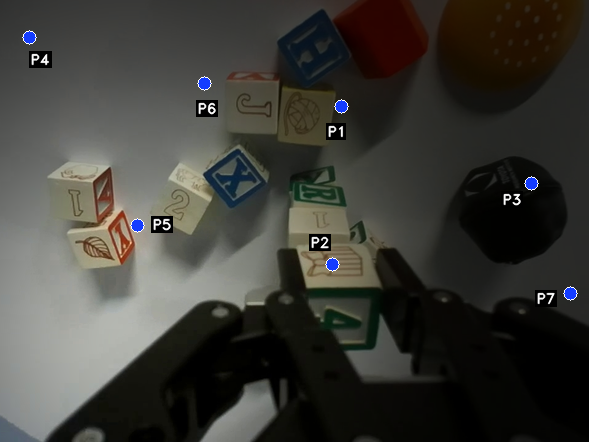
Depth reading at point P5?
About 32.1 centimetres from the camera.

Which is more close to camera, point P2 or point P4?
It looks like point P2 is nearer.

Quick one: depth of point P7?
That's 34.0 centimetres.

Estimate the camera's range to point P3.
I'd say 25.8 centimetres.

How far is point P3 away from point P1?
They're about 11.5 centimetres apart.

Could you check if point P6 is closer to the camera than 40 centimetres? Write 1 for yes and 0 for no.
1

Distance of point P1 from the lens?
Point P1 sits about 28.2 centimetres away.

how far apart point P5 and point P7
Looks like 31.6 centimetres.

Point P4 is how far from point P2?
Just about 23.9 centimetres.

